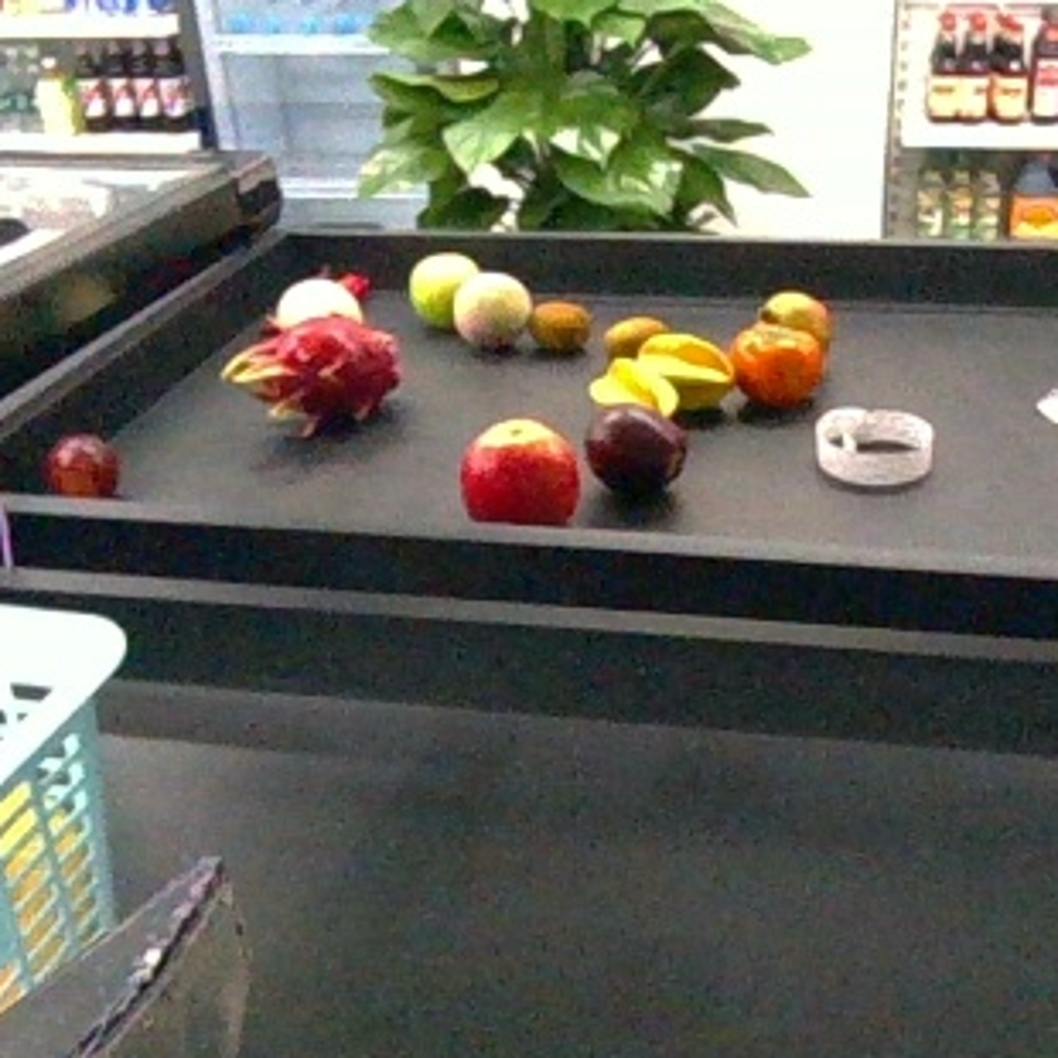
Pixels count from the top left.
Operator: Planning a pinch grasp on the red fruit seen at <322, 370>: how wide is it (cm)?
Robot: Around 9.5 centimetres, I'd say.
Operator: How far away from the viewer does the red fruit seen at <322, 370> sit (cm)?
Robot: I'd say 124.3 centimetres.
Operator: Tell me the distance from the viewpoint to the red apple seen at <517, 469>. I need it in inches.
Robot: I'd say 41.8 inches.
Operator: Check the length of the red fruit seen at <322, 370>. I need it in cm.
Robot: around 14.2 centimetres
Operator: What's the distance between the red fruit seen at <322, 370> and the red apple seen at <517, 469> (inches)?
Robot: Best guess: 11.4 inches.
